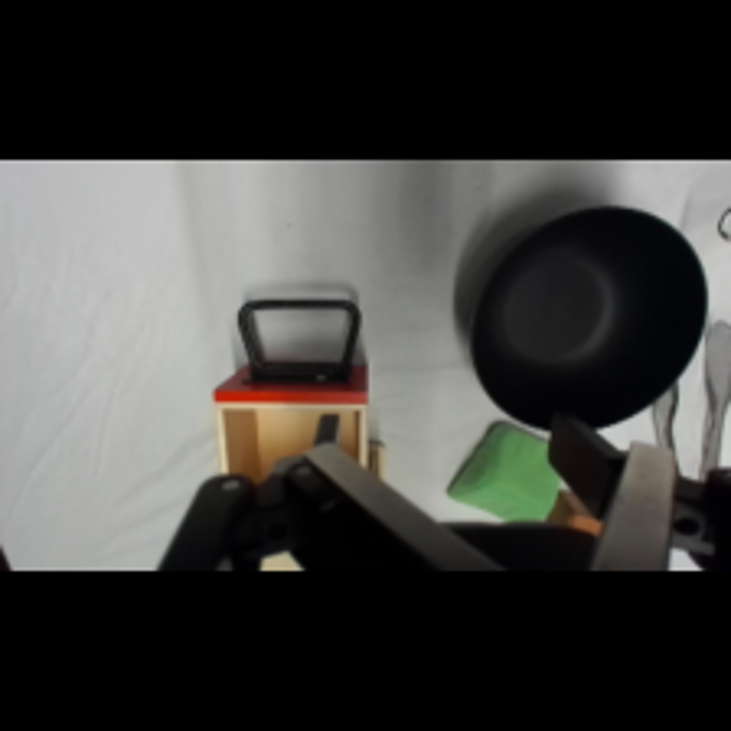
Please give distance of the surface at (184, 412) from the surface at (27, 409). Measure in mm. Tell me briefly.
It's about 160 mm.
depth of the surface at (314, 314)
Measure in mm. Tell me briefly.
Approximately 367 mm.
Between the surface at (686, 184) and the surface at (31, 181), what's the distance? Measure in mm. Tell me briefly.
Approximately 548 mm.
How far would I have to move to get from the surface at (445, 272) to the surface at (314, 314) in a straight line? Measure in mm. Tell me briefly.
It's about 125 mm.
